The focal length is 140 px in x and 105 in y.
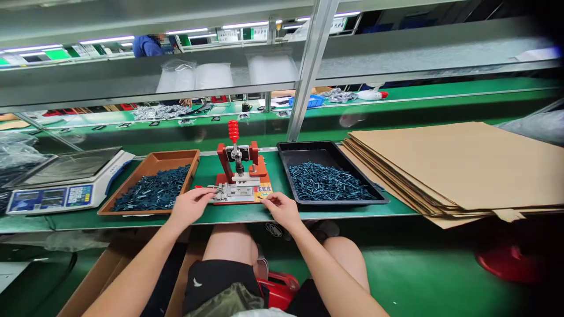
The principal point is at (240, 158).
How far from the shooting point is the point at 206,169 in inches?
24.68

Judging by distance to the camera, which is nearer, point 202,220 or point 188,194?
point 188,194

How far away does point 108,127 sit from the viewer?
117.8 centimetres

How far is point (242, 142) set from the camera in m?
1.218

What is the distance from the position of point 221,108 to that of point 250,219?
4.574 feet

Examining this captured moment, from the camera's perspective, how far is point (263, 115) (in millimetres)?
1197

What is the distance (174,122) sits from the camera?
46.82 inches

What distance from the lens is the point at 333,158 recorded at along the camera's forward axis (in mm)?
617

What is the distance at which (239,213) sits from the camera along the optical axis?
1.430ft

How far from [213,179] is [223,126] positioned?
2.488ft

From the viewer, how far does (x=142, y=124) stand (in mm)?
1177

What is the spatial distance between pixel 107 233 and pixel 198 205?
32.32 inches

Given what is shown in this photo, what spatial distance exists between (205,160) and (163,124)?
0.791 m

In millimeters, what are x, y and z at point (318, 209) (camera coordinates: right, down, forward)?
(247, 212, 435)

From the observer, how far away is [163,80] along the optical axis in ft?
1.676

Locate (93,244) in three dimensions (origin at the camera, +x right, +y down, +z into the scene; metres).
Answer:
(-0.714, 0.549, 0.666)

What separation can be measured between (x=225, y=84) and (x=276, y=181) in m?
0.517

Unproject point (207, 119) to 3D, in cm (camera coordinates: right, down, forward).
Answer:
(-27.1, -42.2, 112.5)

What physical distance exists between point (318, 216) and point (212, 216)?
339 mm
